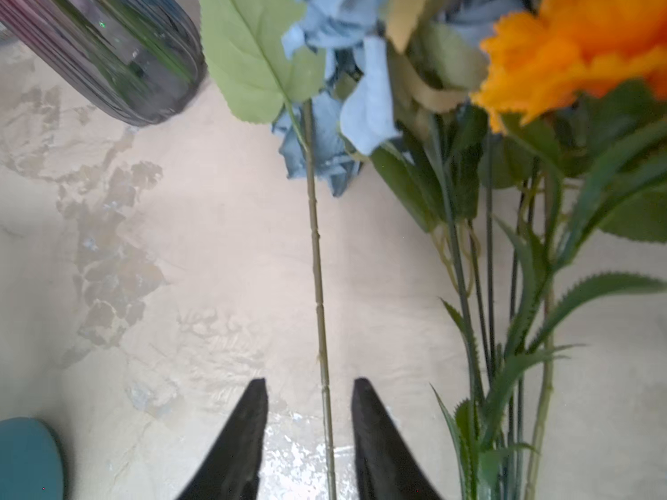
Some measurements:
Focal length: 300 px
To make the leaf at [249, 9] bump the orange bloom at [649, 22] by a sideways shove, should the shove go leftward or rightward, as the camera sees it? rightward
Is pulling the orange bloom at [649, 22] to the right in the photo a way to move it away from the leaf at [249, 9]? yes
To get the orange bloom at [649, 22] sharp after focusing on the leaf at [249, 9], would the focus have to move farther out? no
